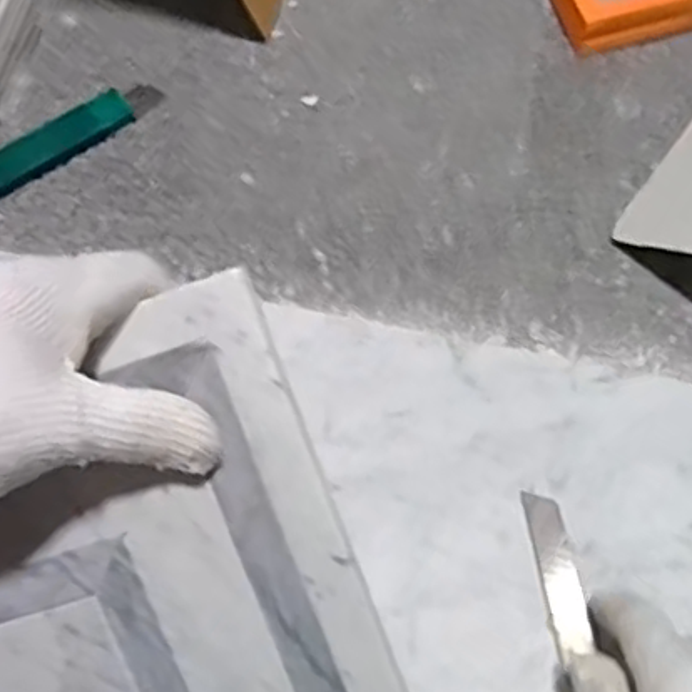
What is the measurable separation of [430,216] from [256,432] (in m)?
0.242

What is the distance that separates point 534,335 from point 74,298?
0.872ft

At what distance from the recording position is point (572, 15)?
57.4cm

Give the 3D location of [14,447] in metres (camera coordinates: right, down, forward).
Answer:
(-0.104, 0.032, 0.313)

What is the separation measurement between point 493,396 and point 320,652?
18.3 cm

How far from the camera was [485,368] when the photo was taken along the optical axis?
19.71 inches

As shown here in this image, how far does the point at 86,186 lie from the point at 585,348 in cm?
30.8

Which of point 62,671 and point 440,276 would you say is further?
point 440,276

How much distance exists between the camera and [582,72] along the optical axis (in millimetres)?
586

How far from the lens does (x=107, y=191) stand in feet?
1.910

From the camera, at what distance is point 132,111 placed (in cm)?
59.4

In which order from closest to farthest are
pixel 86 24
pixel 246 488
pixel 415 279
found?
pixel 246 488
pixel 415 279
pixel 86 24

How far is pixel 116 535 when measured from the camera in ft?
1.216

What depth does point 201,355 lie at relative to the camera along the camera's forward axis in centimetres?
35.2

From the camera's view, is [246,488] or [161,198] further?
[161,198]

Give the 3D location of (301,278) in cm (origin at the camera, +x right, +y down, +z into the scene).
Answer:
(-2.4, -3.8, 54.1)

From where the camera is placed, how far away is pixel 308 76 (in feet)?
1.974

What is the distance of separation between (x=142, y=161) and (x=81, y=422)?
298 millimetres

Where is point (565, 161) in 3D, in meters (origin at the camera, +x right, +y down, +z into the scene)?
(0.132, -0.111, 0.559)

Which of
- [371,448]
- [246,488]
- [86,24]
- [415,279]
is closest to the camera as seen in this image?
[246,488]

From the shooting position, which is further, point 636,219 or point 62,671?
point 636,219

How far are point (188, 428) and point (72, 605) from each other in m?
0.096

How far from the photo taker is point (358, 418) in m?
0.496
